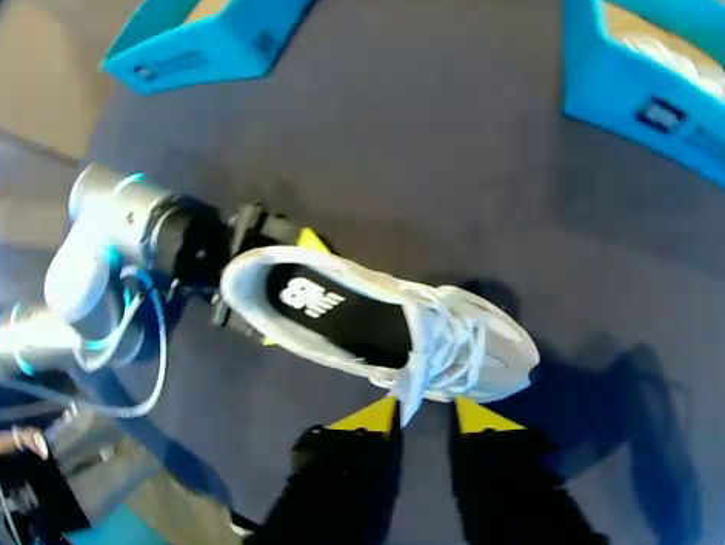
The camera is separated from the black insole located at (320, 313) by 31.1cm.
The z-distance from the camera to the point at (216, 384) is 38.4cm.
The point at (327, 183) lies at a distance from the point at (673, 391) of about 50.1cm.
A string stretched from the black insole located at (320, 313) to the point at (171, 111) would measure 47.1cm.
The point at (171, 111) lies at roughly 45.5cm from the camera.
